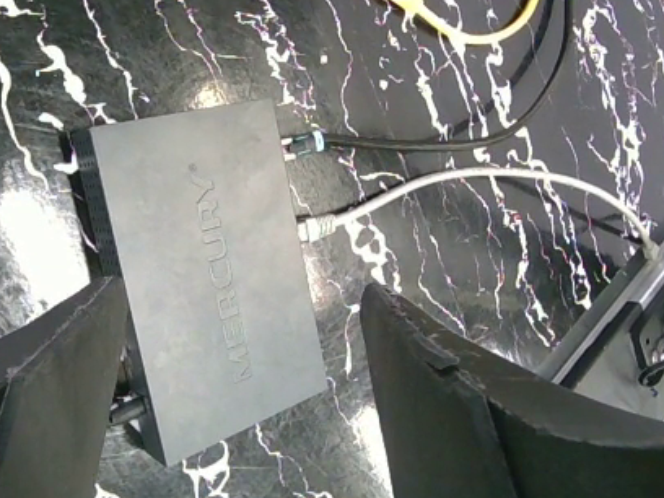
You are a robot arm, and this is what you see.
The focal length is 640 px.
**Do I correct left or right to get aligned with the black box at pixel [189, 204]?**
left

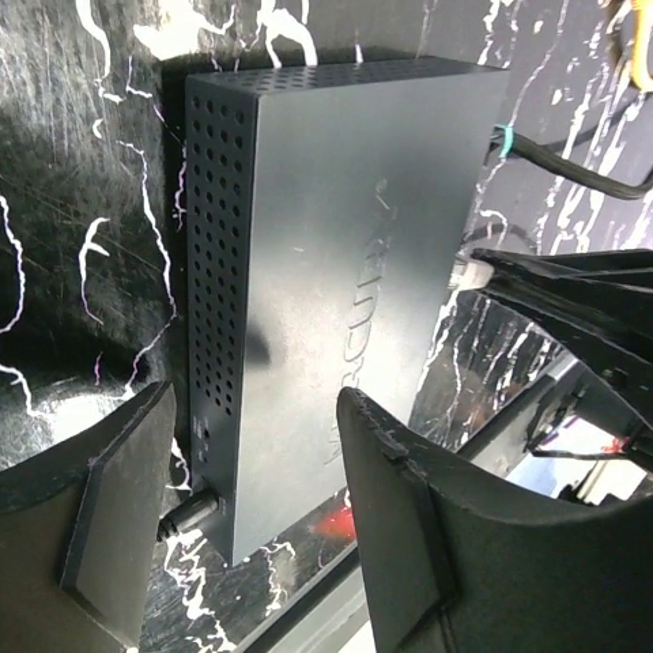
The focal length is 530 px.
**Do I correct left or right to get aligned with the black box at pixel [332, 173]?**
right

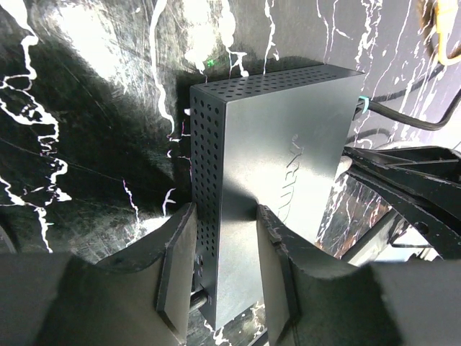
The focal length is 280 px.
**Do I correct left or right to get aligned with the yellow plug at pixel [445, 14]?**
right

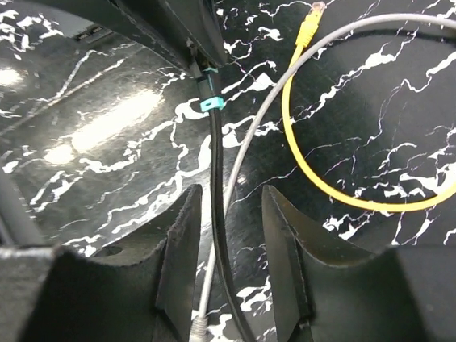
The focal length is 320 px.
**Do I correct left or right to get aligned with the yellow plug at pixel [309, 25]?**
right

